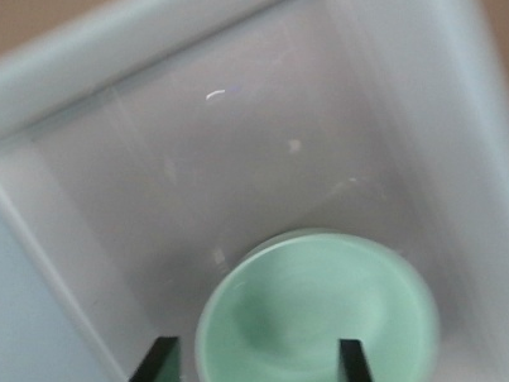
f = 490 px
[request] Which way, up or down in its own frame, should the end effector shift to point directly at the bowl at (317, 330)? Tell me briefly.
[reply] Go down.
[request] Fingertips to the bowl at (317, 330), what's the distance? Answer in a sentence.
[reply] The separation between the fingertips and the bowl at (317, 330) measures 13.8 centimetres.
